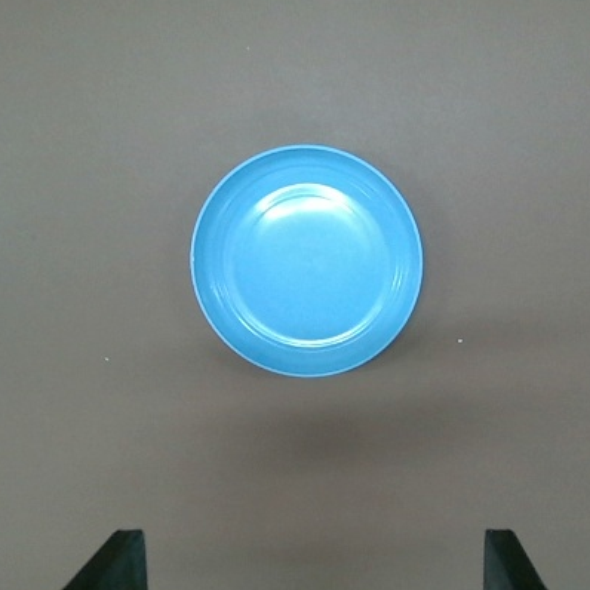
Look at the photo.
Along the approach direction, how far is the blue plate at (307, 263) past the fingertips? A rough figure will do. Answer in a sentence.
Ignoring sideways offset, the blue plate at (307, 263) is ahead of the fingertips along the gripper's pointing direction by 0.35 m.
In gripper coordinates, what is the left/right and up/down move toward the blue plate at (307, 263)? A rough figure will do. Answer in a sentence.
To center the blue plate at (307, 263) on the tool axis, the gripper moves 0.03 m left and 0.09 m up.
